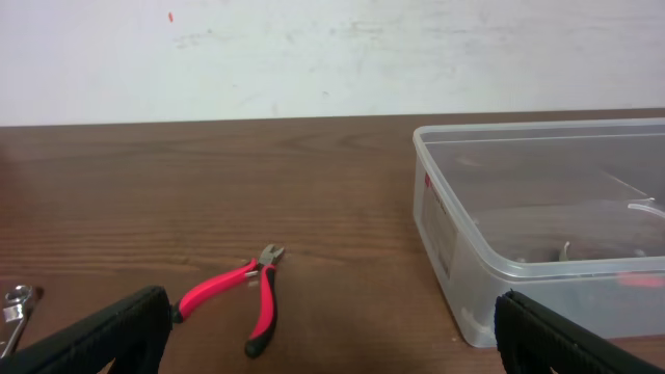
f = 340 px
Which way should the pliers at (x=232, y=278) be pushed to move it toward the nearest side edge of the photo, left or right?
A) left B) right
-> A
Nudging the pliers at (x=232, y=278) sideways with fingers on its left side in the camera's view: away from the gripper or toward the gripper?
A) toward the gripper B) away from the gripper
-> A
